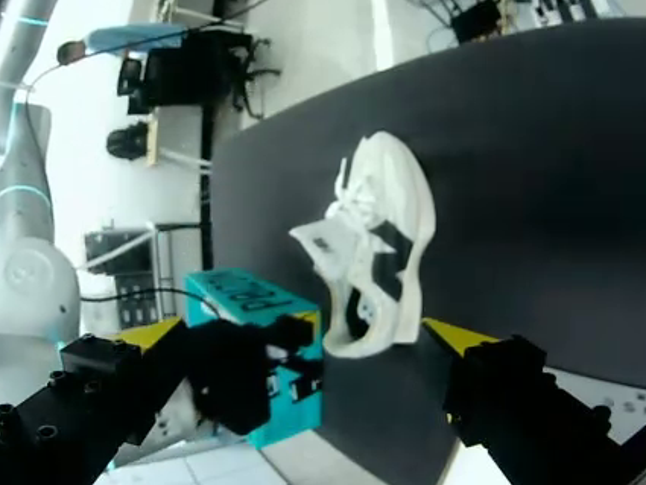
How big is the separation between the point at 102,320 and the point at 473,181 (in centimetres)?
306.4

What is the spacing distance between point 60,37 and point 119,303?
2.80m

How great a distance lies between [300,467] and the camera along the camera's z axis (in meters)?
2.29

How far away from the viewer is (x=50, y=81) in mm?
1997

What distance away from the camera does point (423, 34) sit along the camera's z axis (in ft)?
3.65

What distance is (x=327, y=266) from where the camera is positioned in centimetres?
33.6

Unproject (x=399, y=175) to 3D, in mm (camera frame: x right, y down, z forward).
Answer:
(91, -78, 369)

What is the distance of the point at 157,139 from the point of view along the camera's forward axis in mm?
2322

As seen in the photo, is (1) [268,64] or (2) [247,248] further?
(1) [268,64]

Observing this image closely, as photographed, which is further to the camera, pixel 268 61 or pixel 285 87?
pixel 268 61

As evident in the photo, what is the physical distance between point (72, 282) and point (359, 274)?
294 mm

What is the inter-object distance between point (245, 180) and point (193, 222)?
2.60 meters

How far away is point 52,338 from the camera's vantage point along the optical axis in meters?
0.17

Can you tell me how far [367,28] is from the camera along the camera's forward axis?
4.514ft

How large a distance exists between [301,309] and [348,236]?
0.26 meters

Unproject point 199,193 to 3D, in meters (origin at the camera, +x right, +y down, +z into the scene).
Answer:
(-1.287, -0.491, 3.162)

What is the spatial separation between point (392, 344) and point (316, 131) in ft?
1.27

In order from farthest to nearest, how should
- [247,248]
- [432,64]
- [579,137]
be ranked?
1. [247,248]
2. [432,64]
3. [579,137]

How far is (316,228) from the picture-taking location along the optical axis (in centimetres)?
34.9

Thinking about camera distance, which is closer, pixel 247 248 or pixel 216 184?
pixel 247 248

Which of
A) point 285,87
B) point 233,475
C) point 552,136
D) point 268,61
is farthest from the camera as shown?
point 233,475

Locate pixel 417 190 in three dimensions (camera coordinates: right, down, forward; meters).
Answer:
(0.115, -0.061, 0.374)

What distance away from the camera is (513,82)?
0.899ft
